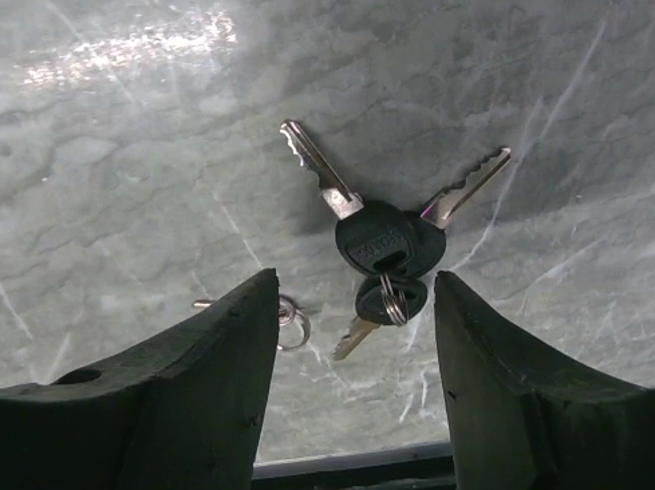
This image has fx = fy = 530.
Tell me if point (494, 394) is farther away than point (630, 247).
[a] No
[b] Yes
a
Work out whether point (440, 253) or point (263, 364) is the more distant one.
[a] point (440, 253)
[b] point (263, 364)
a
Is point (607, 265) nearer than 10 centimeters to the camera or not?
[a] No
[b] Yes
a
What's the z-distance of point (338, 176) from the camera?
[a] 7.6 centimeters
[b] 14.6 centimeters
b
